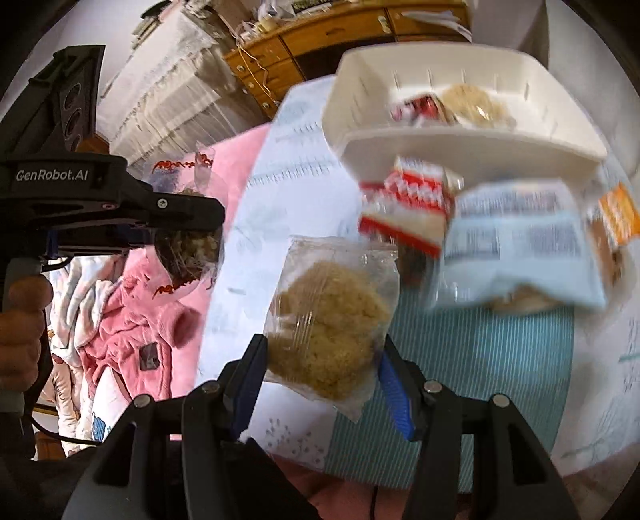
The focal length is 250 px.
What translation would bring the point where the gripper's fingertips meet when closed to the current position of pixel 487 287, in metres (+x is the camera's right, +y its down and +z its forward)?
(0.114, -0.028, 0.012)

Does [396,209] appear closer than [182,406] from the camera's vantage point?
No

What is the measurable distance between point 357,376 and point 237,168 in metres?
0.680

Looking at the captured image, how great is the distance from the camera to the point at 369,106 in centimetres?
30.4

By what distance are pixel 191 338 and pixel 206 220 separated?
1.504ft

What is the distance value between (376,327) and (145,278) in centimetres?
69.3

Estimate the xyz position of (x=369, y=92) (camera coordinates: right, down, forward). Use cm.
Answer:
(7.5, -29.0, 30.3)

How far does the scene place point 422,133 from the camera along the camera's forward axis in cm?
18.2

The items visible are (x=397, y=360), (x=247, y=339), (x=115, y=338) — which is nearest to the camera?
(x=397, y=360)

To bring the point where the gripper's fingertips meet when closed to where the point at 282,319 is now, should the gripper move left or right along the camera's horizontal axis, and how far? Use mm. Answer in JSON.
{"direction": "left", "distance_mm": 20}

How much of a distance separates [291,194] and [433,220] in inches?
8.26

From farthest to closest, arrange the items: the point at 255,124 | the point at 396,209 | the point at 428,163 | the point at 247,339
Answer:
the point at 255,124 → the point at 247,339 → the point at 428,163 → the point at 396,209

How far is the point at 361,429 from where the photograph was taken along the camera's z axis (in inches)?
7.79

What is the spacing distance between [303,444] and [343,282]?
203 millimetres

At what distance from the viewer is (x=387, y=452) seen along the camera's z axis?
181mm

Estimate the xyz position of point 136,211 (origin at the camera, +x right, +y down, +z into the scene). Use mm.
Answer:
(-93, -32, 93)

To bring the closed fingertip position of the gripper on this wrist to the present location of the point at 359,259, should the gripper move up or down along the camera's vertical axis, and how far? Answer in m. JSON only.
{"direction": "up", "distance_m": 0.045}

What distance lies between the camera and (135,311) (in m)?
0.530

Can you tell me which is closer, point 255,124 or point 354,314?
point 354,314

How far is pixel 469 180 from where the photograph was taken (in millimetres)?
226

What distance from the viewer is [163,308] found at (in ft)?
1.531

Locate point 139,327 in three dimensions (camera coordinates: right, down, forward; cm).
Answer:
(-55.7, 15.8, 58.5)

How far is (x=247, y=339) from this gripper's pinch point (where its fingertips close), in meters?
0.178

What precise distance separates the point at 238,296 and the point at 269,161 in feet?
0.760

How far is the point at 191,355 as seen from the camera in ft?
1.554

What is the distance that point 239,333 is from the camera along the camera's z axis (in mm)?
284

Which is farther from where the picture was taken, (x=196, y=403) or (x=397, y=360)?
(x=397, y=360)
